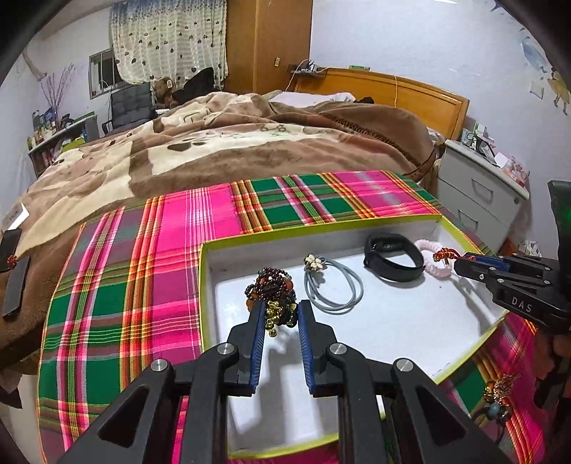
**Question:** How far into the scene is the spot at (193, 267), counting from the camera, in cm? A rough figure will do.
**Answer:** Roughly 19 cm.

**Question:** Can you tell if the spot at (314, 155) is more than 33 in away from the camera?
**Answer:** No.

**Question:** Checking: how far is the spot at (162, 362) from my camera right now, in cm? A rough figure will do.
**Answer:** I'd say 6 cm.

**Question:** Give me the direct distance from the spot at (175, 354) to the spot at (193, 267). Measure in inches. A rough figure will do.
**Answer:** Around 3 in.

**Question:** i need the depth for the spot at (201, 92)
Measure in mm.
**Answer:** Its depth is about 1699 mm.

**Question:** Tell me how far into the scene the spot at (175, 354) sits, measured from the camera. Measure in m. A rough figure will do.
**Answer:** It's about 0.13 m away.

